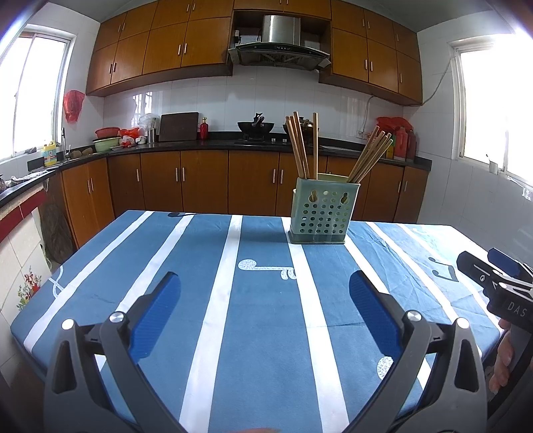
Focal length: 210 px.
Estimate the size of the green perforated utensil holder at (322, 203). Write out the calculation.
Physical size ≈ 15.5 cm
Opposite edges: (320, 243), (328, 174)
Apparent size = √((328 − 320)² + (243 − 174)²) = 69 px
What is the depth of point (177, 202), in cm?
159.0
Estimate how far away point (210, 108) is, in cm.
182.2
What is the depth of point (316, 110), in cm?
187.3
